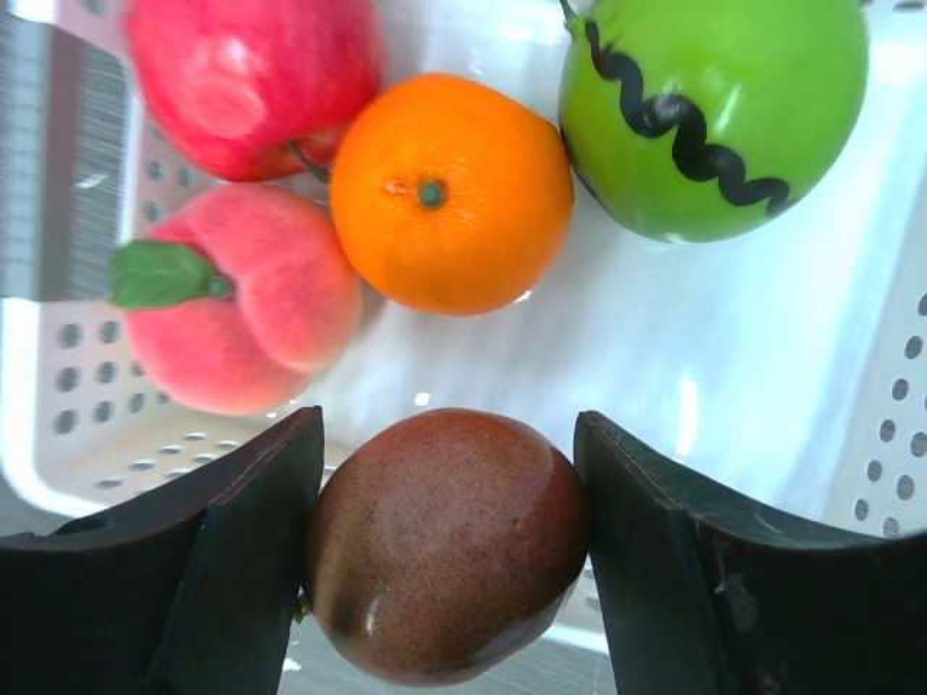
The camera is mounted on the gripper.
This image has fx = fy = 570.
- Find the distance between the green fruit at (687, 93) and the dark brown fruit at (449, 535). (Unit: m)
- about 0.118 meters
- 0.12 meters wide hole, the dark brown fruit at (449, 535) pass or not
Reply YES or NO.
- YES
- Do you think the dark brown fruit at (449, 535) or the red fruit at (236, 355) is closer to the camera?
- the dark brown fruit
